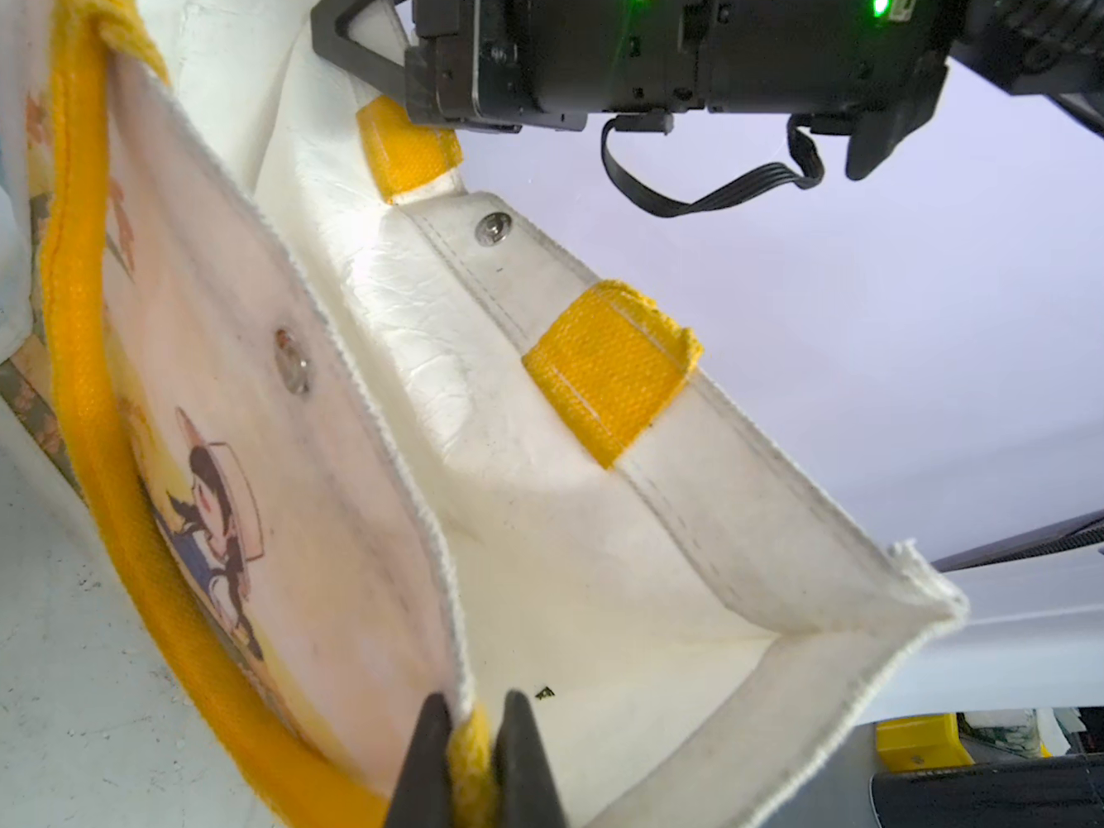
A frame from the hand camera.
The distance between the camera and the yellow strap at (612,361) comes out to 17.7cm.
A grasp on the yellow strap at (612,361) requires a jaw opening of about 4.5cm.
